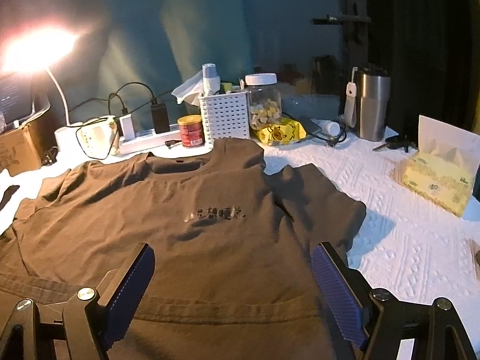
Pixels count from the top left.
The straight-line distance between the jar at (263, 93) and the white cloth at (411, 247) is 385 mm.
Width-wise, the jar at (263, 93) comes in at 67 mm.
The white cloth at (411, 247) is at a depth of 221 mm.
